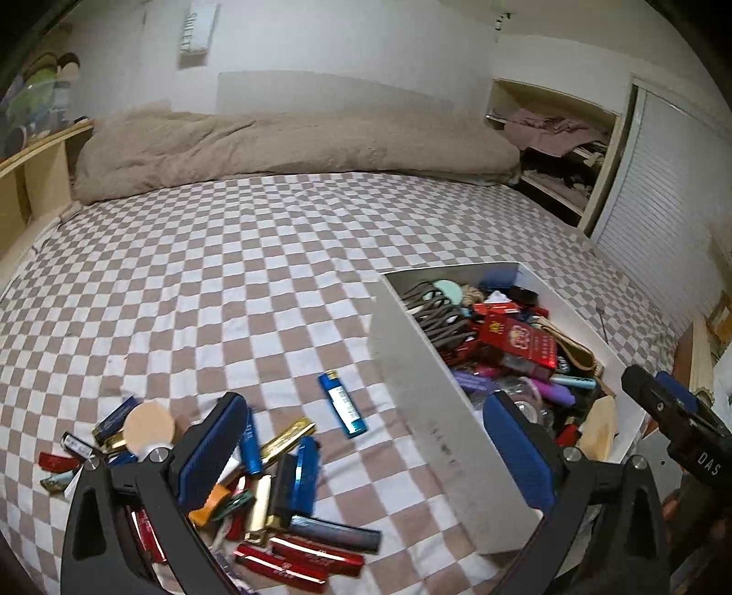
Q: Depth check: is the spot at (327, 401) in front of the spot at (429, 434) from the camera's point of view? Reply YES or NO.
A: NO
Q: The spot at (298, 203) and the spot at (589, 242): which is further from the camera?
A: spot at (589, 242)
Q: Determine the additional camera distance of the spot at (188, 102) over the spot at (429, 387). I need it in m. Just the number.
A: 0.492
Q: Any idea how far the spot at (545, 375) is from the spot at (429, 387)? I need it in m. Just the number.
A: 0.124
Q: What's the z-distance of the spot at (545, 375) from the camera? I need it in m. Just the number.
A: 0.234
